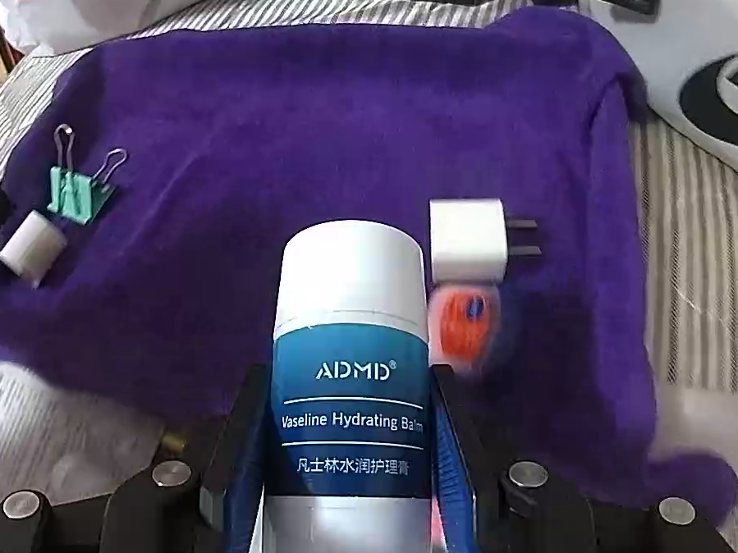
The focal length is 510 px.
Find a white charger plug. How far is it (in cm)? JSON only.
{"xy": [468, 239], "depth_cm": 18.3}
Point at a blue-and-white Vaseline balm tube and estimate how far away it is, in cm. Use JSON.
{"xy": [350, 398], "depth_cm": 9.3}
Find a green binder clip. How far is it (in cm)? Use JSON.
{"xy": [80, 193], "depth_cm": 25.2}
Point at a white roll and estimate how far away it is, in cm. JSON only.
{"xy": [33, 248], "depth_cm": 22.7}
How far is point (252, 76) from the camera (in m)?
0.28
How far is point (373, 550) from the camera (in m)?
0.08
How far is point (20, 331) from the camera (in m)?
0.20
